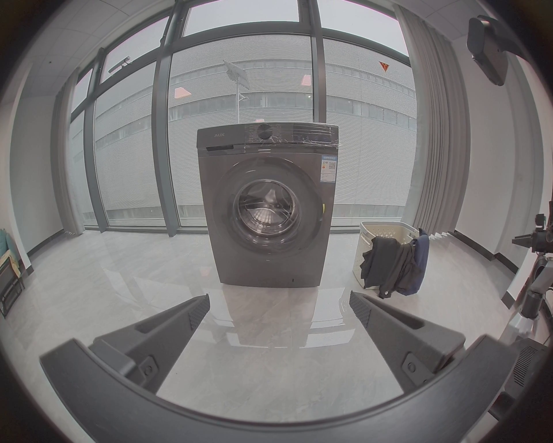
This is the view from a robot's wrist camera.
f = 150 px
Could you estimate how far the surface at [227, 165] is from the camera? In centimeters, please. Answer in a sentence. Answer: The surface at [227, 165] has a depth from the camera of 57.0 cm.
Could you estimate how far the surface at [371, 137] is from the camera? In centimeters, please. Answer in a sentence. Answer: The surface at [371, 137] has a depth from the camera of 117.2 cm.
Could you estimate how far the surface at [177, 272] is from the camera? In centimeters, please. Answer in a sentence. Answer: The surface at [177, 272] has a depth from the camera of 89.6 cm.
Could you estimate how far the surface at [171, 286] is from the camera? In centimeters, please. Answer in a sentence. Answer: The surface at [171, 286] has a depth from the camera of 77.2 cm.
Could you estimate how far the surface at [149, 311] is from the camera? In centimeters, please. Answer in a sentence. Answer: The surface at [149, 311] has a depth from the camera of 57.9 cm.
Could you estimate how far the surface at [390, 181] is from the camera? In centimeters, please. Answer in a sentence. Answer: The surface at [390, 181] has a depth from the camera of 132.5 cm.
